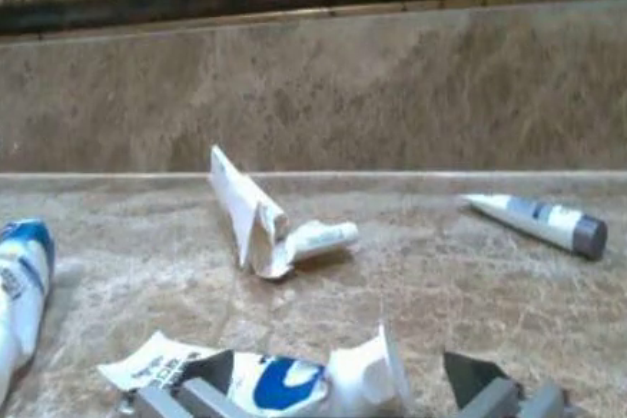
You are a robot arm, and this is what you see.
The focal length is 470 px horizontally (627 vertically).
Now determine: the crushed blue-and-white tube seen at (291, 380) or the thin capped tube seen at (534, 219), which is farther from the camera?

The thin capped tube.

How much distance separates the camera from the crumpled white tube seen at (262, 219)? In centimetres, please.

33.0 cm.

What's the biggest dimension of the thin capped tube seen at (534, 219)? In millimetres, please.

90 mm.

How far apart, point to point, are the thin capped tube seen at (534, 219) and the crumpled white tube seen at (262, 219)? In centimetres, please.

20.2 cm.

